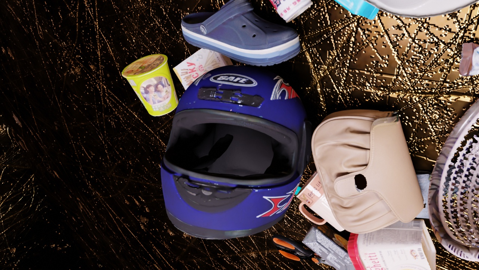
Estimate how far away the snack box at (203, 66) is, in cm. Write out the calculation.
Endpoints: (180, 81), (227, 57)
True span ≈ 11.6 cm
Apparent span = √((227 − 180)² + (81 − 57)²) = 53 px
Focal length ≈ 340 px
Distance from the camera = focal length × true span ÷ apparent span = 340 × 11.6 ÷ 53 = 74.4 cm
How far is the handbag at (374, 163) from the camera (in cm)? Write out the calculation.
Endpoints: (347, 110), (381, 228)
True span ≈ 20.0 cm
Apparent span = √((381 − 347)² + (228 − 110)²) = 123 px
Distance from the camera = focal length × true span ÷ apparent span = 340 × 20.0 ÷ 123 = 55.3 cm
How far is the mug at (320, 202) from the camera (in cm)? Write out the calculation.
Endpoints: (314, 173), (342, 231)
True span ≈ 12.7 cm
Apparent span = √((342 − 314)² + (231 − 173)²) = 64 px
Distance from the camera = focal length × true span ÷ apparent span = 340 × 12.7 ÷ 64 = 67.5 cm
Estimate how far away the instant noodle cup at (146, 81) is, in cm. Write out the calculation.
Endpoints: (138, 59), (174, 109)
True span ≈ 15.0 cm
Apparent span = √((174 − 138)² + (109 − 59)²) = 62 px
Distance from the camera = focal length × true span ÷ apparent span = 340 × 15.0 ÷ 62 = 82.3 cm
